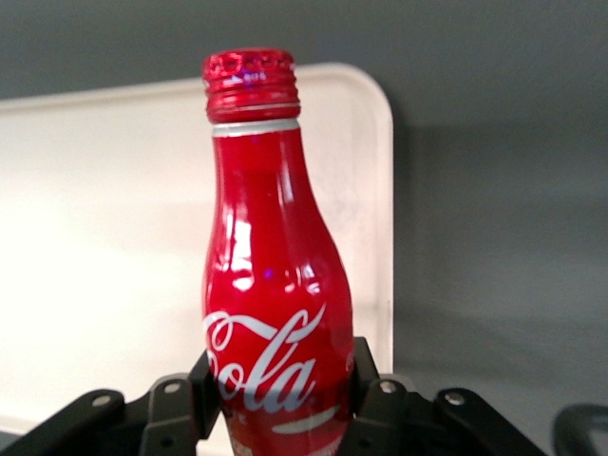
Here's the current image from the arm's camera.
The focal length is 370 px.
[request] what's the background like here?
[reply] a plain grey surface
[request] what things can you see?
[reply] a red coke bottle, a pale tray and black gripper fingers
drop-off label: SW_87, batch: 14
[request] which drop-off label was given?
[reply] the drop-off label is SW_87.
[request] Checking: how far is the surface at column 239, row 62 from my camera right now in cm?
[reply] ~9.9 centimeters
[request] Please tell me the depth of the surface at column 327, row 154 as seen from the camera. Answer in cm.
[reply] ~22.5 centimeters
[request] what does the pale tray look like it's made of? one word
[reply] plastic
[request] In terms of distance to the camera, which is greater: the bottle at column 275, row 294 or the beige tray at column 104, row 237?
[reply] the beige tray
